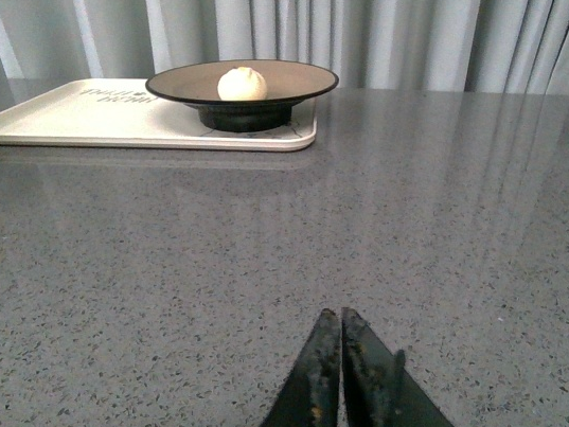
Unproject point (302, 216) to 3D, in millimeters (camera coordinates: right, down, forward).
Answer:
(14, 3, 322)

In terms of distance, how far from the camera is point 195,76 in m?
0.55

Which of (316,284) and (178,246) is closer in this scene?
(316,284)

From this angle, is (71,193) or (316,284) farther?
(71,193)

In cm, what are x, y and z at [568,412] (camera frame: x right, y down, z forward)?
(12.0, 8.4, 17.1)

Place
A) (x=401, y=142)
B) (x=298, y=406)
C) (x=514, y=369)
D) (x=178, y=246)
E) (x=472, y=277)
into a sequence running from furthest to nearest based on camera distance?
1. (x=401, y=142)
2. (x=178, y=246)
3. (x=472, y=277)
4. (x=514, y=369)
5. (x=298, y=406)

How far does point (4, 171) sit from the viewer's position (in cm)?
40.1

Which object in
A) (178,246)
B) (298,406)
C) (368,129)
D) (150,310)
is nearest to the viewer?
(298,406)

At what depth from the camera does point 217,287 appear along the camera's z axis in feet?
0.81

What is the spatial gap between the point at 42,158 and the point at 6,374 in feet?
0.97

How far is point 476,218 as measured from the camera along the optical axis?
31.7cm

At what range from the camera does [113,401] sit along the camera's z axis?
0.18 metres

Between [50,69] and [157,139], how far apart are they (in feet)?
1.53

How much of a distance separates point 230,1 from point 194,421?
0.64 m

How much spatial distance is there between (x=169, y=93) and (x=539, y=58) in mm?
559

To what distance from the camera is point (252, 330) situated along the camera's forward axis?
217 mm

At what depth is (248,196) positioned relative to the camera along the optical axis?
1.154 feet

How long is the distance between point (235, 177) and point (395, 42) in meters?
0.42

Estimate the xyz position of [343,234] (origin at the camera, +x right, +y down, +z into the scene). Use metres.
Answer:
(0.042, 0.015, 0.298)

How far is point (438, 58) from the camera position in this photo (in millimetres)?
677

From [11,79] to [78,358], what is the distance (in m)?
0.74

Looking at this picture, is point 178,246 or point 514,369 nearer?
point 514,369

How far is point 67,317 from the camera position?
22.6 centimetres
